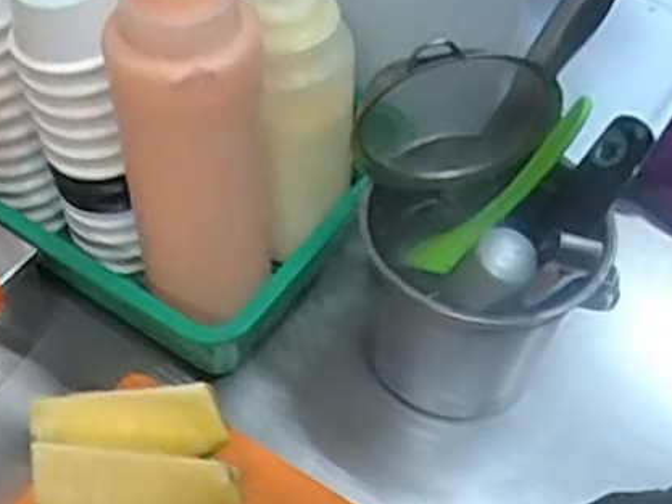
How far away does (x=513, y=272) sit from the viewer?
44.6 cm

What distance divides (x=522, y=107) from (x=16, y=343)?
35.3 centimetres

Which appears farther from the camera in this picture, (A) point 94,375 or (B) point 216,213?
(A) point 94,375

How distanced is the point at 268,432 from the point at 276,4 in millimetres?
256

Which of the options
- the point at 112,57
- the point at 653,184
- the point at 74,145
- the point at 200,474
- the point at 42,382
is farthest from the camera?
the point at 653,184

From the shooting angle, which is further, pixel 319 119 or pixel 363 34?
pixel 363 34

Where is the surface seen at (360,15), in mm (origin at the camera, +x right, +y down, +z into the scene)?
(16, -167, 662)

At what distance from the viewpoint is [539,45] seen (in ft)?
1.678

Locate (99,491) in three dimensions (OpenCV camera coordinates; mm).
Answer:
(-130, 132, 499)

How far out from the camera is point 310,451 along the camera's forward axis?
56.6 cm

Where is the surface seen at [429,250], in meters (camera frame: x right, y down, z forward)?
(0.055, -0.001, 0.558)

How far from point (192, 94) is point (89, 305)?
0.753 ft

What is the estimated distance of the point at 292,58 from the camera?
0.505 meters

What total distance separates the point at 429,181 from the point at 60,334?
0.267m

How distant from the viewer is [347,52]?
531 mm

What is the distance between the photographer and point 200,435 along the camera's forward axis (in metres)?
0.526

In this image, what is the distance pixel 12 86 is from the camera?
0.541m

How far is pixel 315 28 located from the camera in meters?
0.510

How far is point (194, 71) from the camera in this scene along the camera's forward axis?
1.401ft

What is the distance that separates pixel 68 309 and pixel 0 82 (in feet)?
0.520

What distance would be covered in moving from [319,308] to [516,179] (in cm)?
17.0

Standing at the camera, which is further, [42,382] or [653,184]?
[653,184]

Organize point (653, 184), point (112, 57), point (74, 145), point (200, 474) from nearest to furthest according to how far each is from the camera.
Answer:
point (112, 57)
point (200, 474)
point (74, 145)
point (653, 184)
